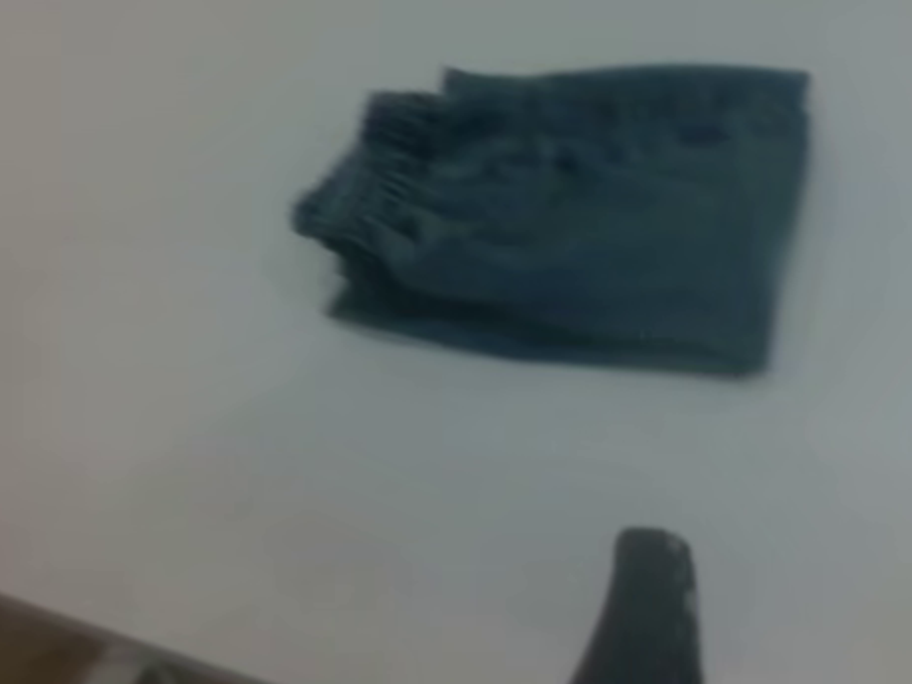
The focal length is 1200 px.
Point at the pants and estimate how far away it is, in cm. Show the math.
Location: (571, 217)
Edge pixels: (314, 188), (794, 226)
Apparent size = √((794 - 314)² + (226 - 188)²) = 482 px
Actual size ≈ 27.0 cm
Distance = focal length · actual size / apparent size = 1200 · 27.0 / 482 = 67.2 cm
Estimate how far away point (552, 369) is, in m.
0.642
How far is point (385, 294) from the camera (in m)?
0.671
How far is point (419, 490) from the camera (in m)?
0.605
